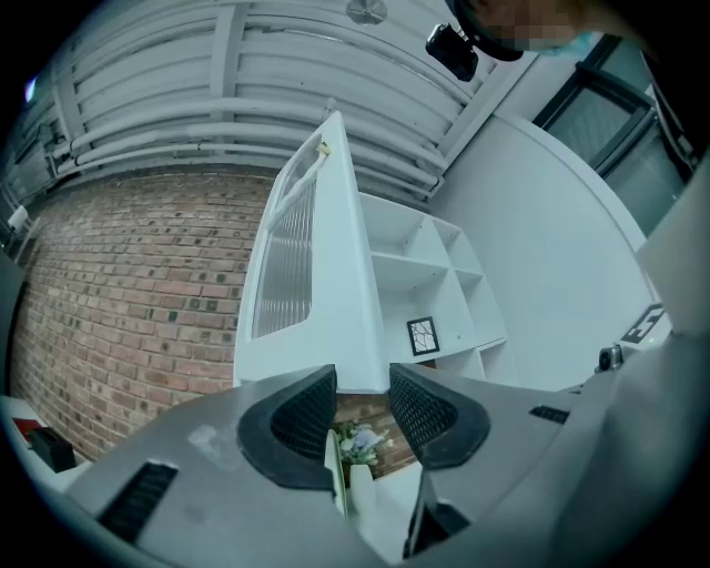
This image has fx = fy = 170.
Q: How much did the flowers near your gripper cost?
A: I can't tell their price from a photo.
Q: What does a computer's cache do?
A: It keeps frequently used data close at hand so it can be accessed more quickly.
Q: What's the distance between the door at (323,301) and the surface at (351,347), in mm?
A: 44 millimeters
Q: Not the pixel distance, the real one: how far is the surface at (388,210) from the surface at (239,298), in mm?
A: 734 millimeters
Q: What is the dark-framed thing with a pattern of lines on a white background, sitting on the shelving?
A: It looks like a small framed picture with an abstract line pattern.
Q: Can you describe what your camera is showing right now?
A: I see an indoor space through a wide, rounded view, with my two gripper jaws at the bottom. A white door with a ribbed panel stands open in front of white shelving, with a brick wall to the left. Above are a pale ribbed ceiling and some pipes, and there are dark-framed windows or panels at the upper right.
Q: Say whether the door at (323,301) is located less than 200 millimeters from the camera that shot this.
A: Yep
